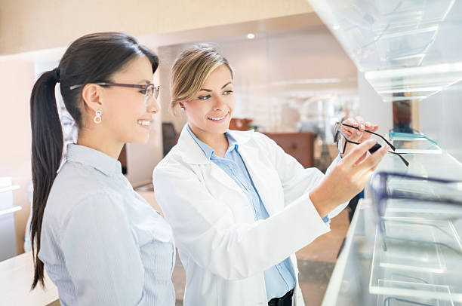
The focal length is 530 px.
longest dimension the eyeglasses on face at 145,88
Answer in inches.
5.9in

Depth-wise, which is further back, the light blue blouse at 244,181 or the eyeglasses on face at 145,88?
the light blue blouse

